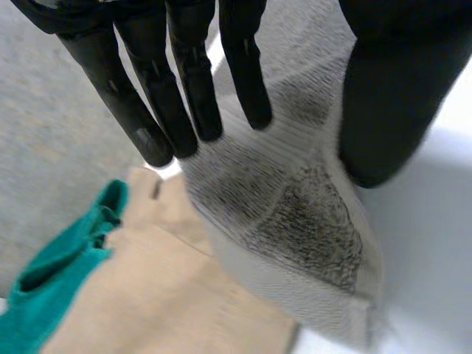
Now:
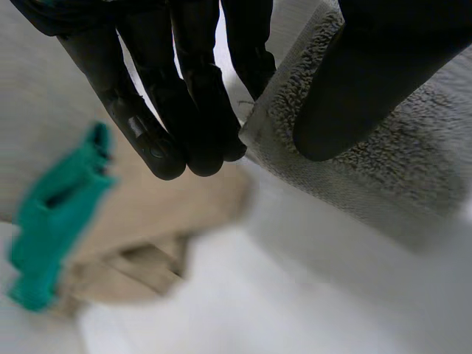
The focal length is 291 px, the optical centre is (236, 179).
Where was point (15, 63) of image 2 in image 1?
[37, 122]
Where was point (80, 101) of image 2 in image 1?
[103, 160]
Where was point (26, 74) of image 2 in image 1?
[48, 133]
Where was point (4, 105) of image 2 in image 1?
[21, 167]
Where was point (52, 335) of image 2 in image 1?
out of view
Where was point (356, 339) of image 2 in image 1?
out of view
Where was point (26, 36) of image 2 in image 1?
[51, 95]
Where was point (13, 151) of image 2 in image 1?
[27, 217]
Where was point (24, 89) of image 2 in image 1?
[44, 149]
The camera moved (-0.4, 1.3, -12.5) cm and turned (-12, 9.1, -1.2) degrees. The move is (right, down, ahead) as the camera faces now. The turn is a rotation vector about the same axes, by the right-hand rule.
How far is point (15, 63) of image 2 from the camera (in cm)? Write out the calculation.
Match in image 1: (37, 122)
Lens distortion: small
Without the rotation = (37, 122) rotated by (12, -9.1, 1.2) degrees = (-57, 35)
Shift in x = -57 - 15 = -72 px
Pixels from centre = -57 - 236 = -293 px
Depth = (focal length * move right - pixels from centre * move ahead) / shift = (291 * (-0.4) - (-293) * (-12.5)) / (-72) = (-116.4 - 3662.5) / (-72) = -3778.9 / (-72) = 52.5 cm
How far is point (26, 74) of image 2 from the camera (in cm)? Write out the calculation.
Match in image 1: (48, 133)
Lens distortion: small
Without the rotation = (48, 133) rotated by (12, -9.1, 1.2) degrees = (-40, 51)
Shift in x = -40 - 26 = -66 px
Pixels from centre = -40 - 236 = -276 px
Depth = (focal length * move right - pixels from centre * move ahead) / shift = (291 * (-0.4) - (-276) * (-12.5)) / (-66) = (-116.4 - 3450) / (-66) = -3566.4 / (-66) = 54.0 cm
